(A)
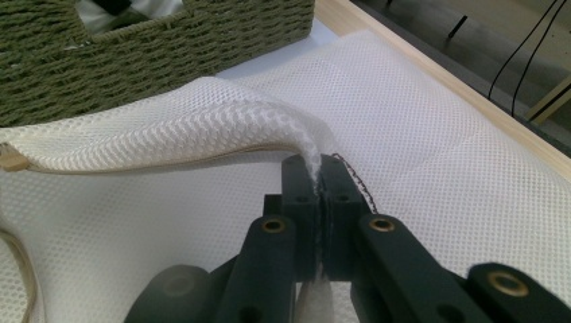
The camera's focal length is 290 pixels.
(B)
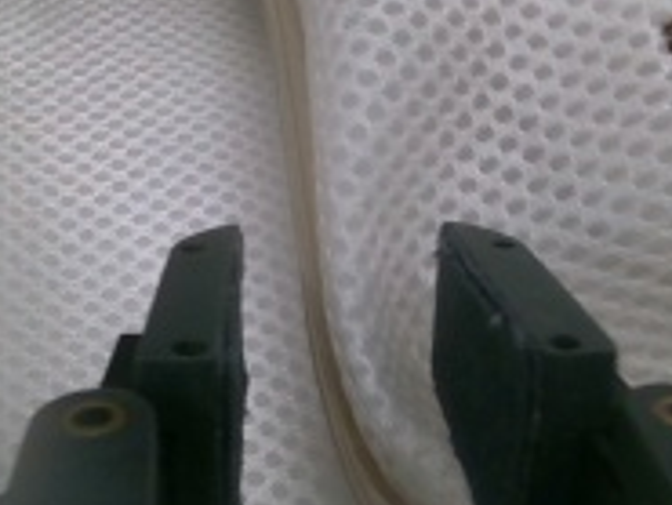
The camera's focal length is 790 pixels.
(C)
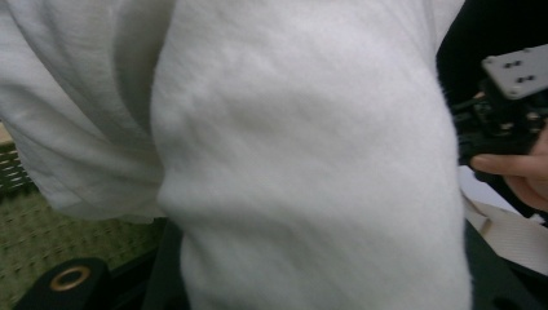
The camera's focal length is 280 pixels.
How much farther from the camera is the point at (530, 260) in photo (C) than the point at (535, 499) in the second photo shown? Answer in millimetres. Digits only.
350
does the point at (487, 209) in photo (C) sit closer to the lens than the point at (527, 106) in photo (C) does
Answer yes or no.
No
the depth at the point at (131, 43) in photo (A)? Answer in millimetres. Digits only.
247
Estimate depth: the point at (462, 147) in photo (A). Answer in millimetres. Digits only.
268
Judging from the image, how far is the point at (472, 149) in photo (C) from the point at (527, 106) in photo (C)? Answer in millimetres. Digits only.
55
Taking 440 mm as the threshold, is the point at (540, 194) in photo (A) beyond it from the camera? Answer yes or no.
No
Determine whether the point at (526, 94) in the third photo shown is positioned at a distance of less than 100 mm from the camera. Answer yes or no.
No
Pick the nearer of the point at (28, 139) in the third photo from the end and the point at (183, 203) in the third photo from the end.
point at (28, 139) in the third photo from the end
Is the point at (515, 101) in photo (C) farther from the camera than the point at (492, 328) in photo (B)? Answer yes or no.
Yes
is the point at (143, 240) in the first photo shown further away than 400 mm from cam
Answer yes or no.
No
